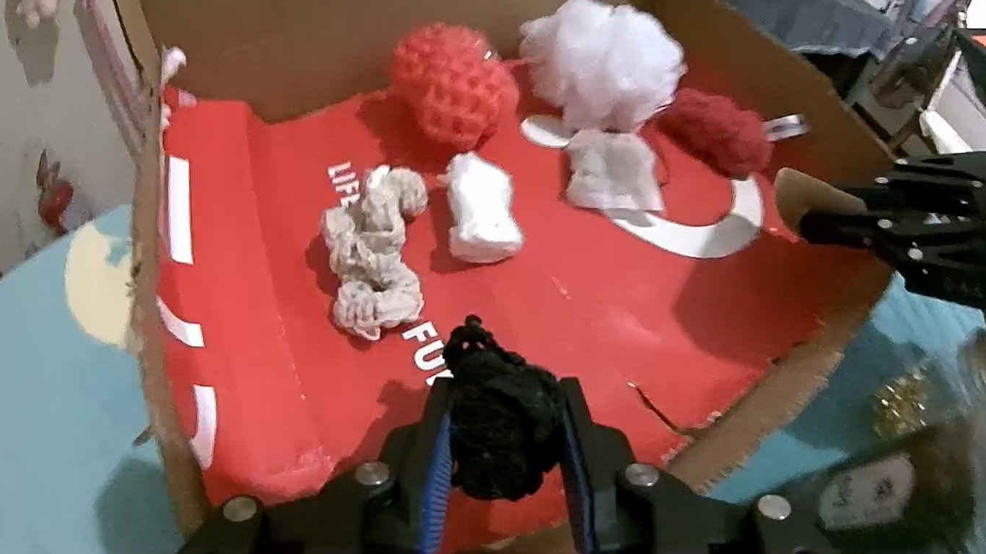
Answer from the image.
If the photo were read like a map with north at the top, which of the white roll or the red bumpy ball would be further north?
The red bumpy ball
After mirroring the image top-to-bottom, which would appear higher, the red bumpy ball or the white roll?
The white roll
